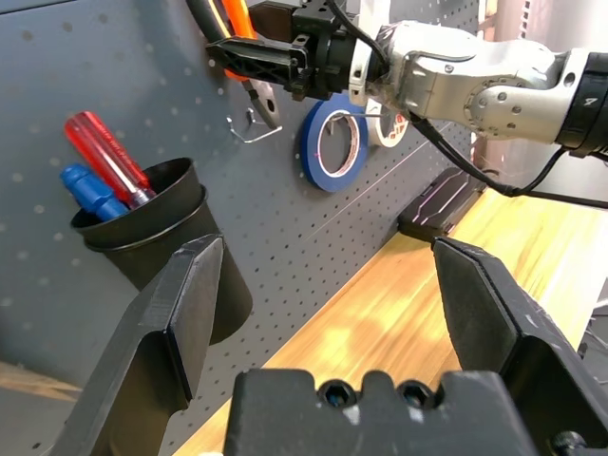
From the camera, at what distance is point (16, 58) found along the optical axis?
232mm

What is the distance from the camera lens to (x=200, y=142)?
13.29 inches

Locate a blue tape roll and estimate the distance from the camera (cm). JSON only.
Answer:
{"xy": [334, 142], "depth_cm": 46.8}

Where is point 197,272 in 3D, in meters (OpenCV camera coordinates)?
(-0.028, 0.012, 0.100)

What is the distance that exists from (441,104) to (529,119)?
0.056 metres

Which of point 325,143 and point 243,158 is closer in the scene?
point 243,158

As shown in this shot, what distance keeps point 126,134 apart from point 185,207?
0.109 meters

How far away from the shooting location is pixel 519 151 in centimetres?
103.5

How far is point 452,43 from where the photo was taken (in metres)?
0.246

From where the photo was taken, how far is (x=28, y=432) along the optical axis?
11.62 inches

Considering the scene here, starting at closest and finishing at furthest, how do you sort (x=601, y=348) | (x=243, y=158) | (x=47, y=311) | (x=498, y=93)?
(x=498, y=93)
(x=47, y=311)
(x=243, y=158)
(x=601, y=348)

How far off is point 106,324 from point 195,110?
0.199 metres

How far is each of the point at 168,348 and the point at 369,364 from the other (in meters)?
0.414

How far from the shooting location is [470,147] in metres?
0.806

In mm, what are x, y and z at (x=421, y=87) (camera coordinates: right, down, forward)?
(83, -97, 258)

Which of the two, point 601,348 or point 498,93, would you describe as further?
point 601,348

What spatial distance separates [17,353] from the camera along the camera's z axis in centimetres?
27.5

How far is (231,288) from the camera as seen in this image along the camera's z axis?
0.874 ft
